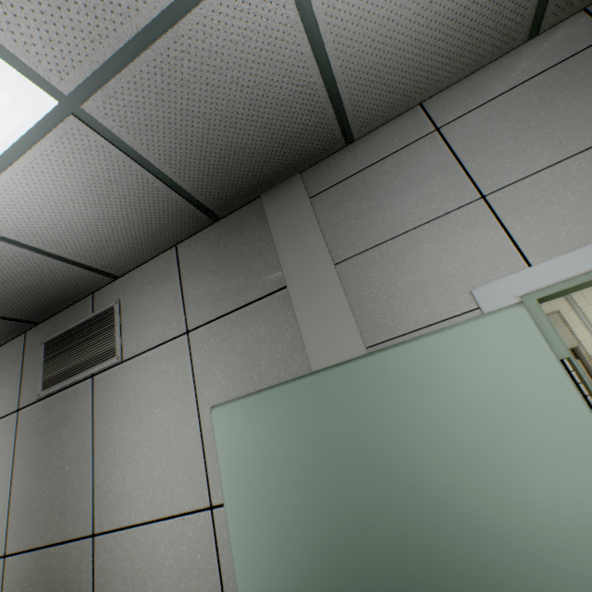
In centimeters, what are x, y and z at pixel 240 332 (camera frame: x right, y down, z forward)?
(-33, 22, 179)

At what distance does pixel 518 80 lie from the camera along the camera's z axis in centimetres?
150

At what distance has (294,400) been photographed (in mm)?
1329

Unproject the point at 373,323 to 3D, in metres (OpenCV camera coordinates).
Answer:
(0.39, 0.14, 1.48)

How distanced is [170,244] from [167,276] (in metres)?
0.23

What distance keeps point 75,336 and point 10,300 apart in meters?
0.50

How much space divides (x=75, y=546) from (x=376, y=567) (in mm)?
1959

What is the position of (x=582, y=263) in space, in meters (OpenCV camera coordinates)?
(1.14, -0.13, 1.18)

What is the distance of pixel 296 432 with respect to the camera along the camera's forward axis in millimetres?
1285

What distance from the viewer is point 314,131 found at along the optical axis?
1.66 m

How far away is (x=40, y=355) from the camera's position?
2.54 metres

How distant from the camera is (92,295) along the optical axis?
8.16 ft

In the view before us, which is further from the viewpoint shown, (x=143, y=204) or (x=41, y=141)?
(x=143, y=204)

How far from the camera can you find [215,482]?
1.60 meters

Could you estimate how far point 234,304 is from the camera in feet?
6.11

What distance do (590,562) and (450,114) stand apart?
193cm

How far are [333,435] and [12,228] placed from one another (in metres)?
2.07

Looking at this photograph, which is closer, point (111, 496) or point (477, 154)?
point (477, 154)

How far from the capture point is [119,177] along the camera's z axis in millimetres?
1580

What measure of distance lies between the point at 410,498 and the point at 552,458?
0.49 metres

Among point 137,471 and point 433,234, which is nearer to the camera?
point 433,234

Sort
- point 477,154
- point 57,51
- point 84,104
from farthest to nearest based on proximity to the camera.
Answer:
point 477,154 → point 84,104 → point 57,51

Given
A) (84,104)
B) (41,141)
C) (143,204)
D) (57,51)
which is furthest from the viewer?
(143,204)
